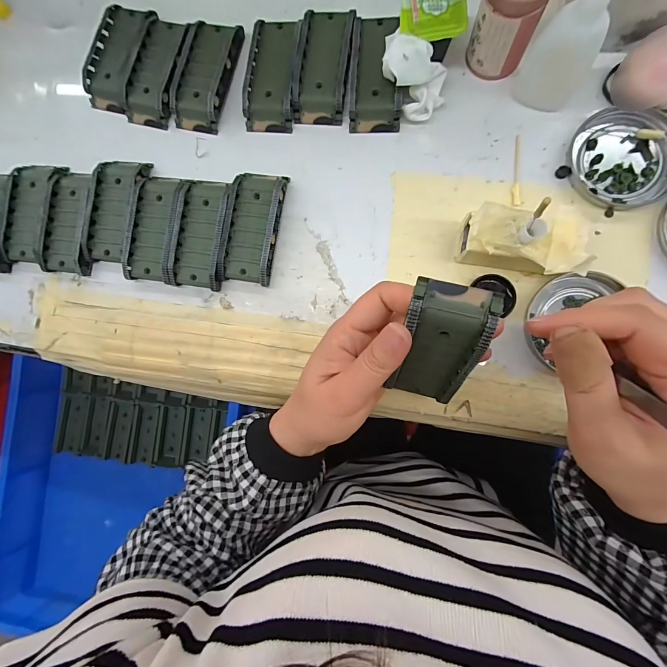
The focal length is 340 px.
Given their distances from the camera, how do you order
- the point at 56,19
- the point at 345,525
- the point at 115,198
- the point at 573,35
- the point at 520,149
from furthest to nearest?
the point at 56,19 → the point at 115,198 → the point at 520,149 → the point at 573,35 → the point at 345,525

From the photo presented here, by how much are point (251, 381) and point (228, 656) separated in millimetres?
174

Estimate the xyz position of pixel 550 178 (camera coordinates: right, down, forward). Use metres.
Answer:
(0.173, -0.123, 0.271)

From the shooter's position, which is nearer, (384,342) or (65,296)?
(384,342)

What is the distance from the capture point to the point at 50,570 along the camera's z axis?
1.839ft

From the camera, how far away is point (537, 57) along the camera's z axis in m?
0.246

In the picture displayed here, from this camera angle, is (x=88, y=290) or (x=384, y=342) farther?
(x=88, y=290)

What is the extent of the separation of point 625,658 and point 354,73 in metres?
0.406

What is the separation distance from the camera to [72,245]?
30.7 cm

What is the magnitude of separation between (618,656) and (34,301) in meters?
0.486

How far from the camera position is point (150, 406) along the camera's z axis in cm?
54.8

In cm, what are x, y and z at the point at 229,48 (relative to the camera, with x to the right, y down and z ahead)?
(-9.2, -25.2, 30.1)

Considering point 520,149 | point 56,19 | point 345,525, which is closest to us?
point 345,525

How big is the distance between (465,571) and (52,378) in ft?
2.140

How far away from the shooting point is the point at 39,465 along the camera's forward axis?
55.2 centimetres

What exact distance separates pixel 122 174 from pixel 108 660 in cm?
34.2

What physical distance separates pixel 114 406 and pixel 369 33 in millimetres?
600

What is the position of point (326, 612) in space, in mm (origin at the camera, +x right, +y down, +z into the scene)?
(-3, 130, 159)

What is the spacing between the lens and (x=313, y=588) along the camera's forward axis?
16.7cm

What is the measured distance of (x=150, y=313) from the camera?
30.5 centimetres

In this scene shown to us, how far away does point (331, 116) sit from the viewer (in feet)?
0.969

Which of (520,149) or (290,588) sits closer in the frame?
(290,588)

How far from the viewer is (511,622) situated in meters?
0.165
